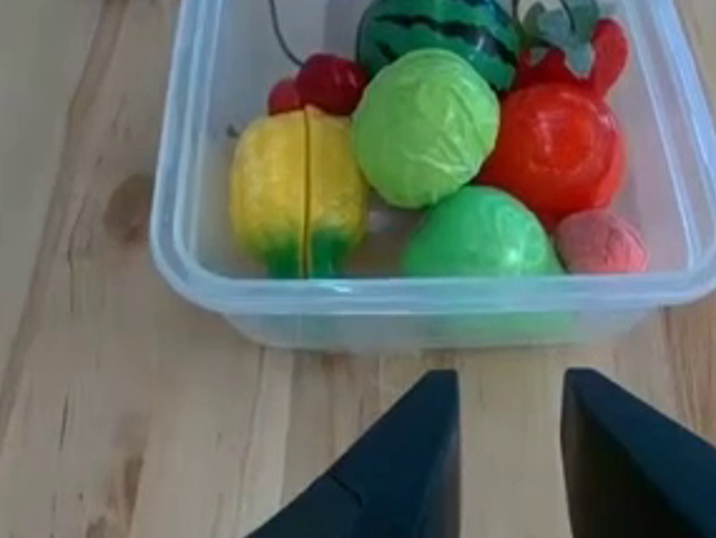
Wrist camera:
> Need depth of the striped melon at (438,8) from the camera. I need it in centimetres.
29.1 cm
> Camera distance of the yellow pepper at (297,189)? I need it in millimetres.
268 mm
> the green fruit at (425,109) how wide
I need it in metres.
0.047 m
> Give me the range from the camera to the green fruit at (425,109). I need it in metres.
0.256 m
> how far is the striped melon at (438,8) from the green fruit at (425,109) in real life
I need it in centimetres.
5.5 cm
